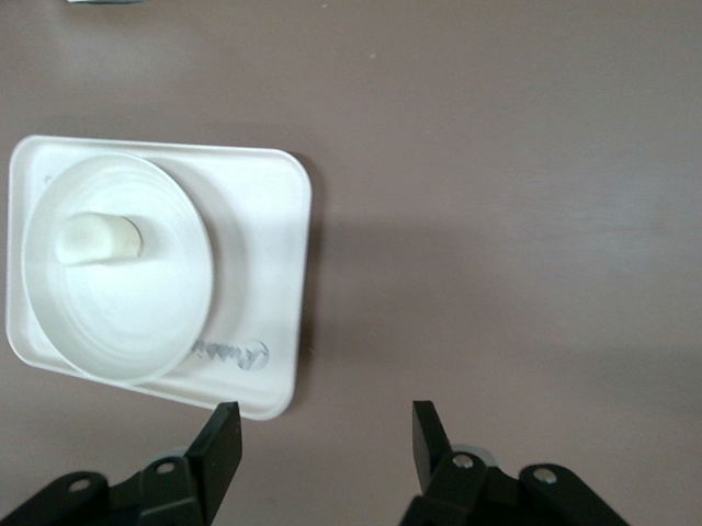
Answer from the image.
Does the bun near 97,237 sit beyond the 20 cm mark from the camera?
Yes.
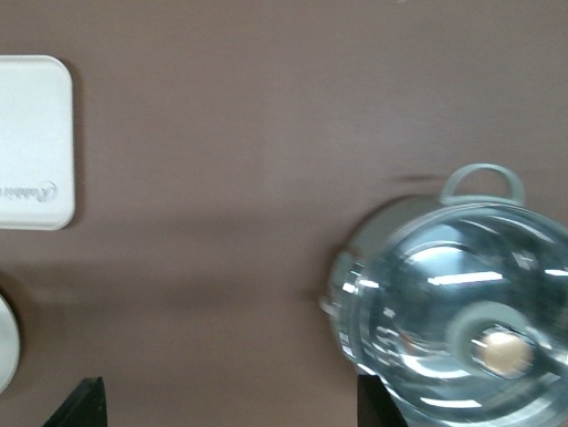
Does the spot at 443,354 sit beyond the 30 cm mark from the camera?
Yes.
